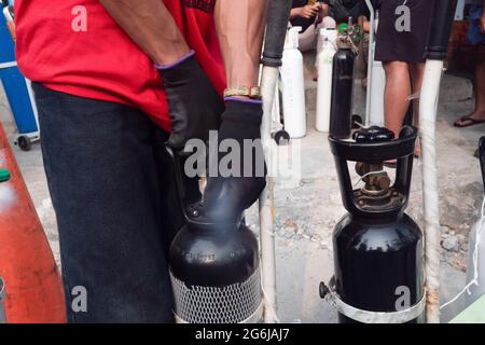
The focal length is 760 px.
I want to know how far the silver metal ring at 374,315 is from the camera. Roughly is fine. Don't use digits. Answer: One hundred twenty-five centimetres
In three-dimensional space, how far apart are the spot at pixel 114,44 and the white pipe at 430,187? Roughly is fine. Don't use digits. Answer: Fifty-seven centimetres
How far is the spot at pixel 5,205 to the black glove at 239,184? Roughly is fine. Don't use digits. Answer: Sixty-five centimetres
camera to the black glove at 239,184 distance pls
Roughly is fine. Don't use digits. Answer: One hundred eighteen centimetres
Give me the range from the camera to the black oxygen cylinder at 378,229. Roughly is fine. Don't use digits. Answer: One hundred twenty-six centimetres
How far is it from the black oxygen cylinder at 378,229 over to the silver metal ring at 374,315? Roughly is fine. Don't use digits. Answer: Fourteen centimetres
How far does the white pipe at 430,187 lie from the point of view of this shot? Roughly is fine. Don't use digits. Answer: One hundred twenty-nine centimetres
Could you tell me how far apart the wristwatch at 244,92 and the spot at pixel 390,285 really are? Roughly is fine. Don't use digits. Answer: Forty centimetres
